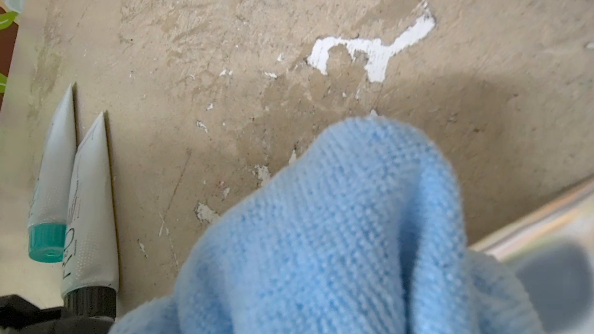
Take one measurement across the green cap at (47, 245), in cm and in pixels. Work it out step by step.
Real span ≈ 2.9 cm
Edge pixels: (47, 223), (47, 262)
Span in the image = 262 − 223 = 39 px
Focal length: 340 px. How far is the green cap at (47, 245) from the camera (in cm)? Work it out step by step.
Depth = focal length × real span ÷ span in the image = 340 × 2.9 ÷ 39 = 25.3 cm
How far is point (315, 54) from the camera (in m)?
0.165
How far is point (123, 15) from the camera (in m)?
0.284
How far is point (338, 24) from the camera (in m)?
0.159
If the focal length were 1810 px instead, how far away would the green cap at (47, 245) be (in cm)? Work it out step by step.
Depth = focal length × real span ÷ span in the image = 1810 × 2.9 ÷ 39 = 134.6 cm
